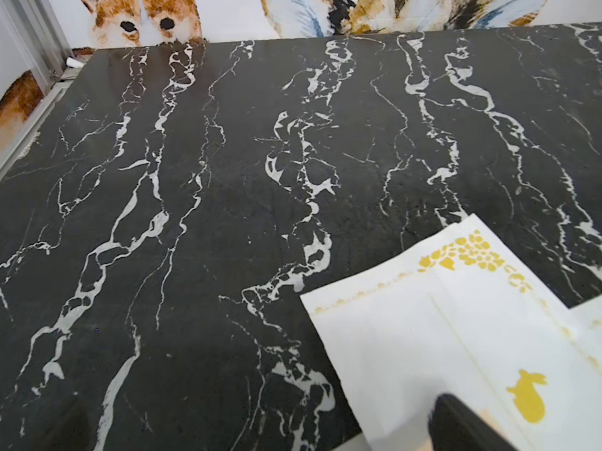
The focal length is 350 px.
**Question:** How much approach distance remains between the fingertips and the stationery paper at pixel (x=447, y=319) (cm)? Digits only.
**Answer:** 6.1

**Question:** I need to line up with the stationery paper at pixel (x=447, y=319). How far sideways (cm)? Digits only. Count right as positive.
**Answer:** 8.4

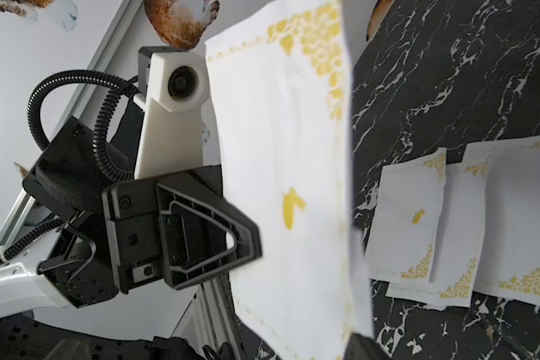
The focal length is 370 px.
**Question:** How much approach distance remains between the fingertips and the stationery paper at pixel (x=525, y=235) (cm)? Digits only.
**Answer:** 17.8

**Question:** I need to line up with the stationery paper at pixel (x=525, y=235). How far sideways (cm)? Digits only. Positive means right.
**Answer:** 24.9

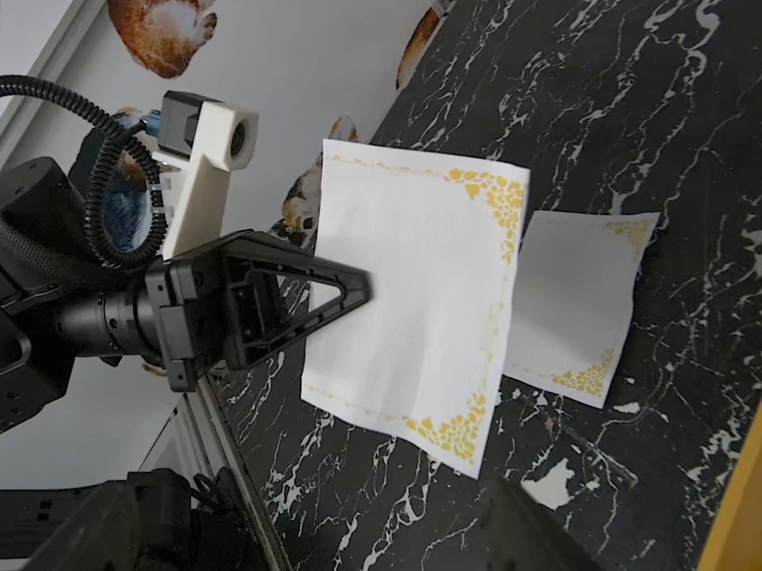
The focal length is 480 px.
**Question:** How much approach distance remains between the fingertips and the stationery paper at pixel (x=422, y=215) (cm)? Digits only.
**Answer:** 14.2

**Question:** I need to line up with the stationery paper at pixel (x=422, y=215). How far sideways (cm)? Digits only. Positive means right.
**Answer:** 5.1

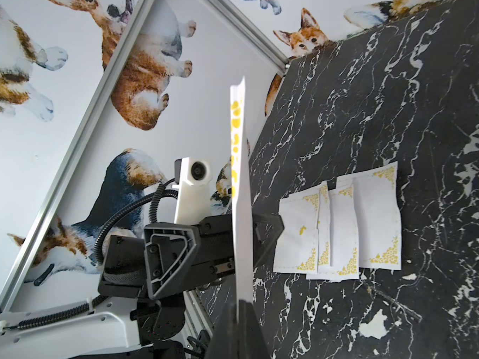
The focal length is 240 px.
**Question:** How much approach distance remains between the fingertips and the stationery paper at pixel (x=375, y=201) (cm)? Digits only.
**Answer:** 23.9

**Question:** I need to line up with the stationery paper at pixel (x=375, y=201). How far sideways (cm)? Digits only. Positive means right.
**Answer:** 19.9

